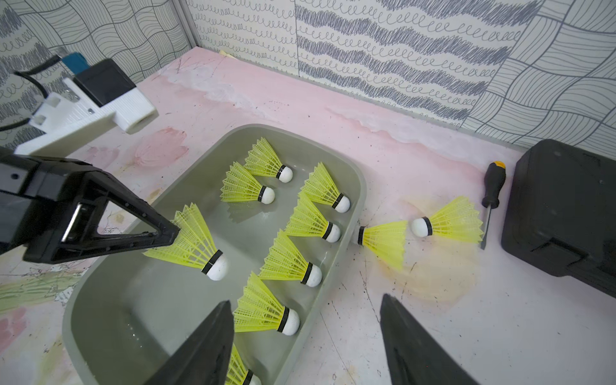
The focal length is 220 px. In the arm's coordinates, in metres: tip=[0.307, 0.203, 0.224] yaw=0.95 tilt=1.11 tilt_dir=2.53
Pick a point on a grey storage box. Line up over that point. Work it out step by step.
Grey storage box: pixel (133, 300)
Going straight down, the gripper lands at: (307, 340)
Gap right in the picture ≈ -0.234 m
Gap up in the picture ≈ 0.043 m
Picture right, in the arm's axes = (cos(yaw), sin(yaw)) = (cos(0.95), sin(0.95)) = (0.582, 0.813)
Picture up, in the arm's axes = (-sin(yaw), cos(yaw)) = (-0.813, 0.582)
Move = gap right × picture right + gap up × picture up = -0.234 × (0.582, 0.813) + 0.043 × (-0.813, 0.582) = (-0.171, -0.165) m
New position = tip + move = (0.307, 0.203) + (-0.171, -0.165) = (0.136, 0.038) m
Length of the move = √((-0.171)² + (-0.165)²) = 0.238 m
Already lined up (within 0.02 m)? 0.238 ≥ 0.02, so no
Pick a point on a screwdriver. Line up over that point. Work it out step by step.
Screwdriver: pixel (491, 196)
Going straight down, the gripper lands at: (307, 340)
Gap right in the picture ≈ 0.289 m
Gap up in the picture ≈ 0.182 m
Picture right, in the arm's axes = (cos(yaw), sin(yaw)) = (cos(0.95), sin(0.95)) = (0.582, 0.813)
Picture up, in the arm's axes = (-sin(yaw), cos(yaw)) = (-0.813, 0.582)
Move = gap right × picture right + gap up × picture up = 0.289 × (0.582, 0.813) + 0.182 × (-0.813, 0.582) = (0.020, 0.341) m
New position = tip + move = (0.307, 0.203) + (0.020, 0.341) = (0.327, 0.544) m
Length of the move = √(0.020² + 0.341²) = 0.342 m
Already lined up (within 0.02 m)? 0.342 ≥ 0.02, so no
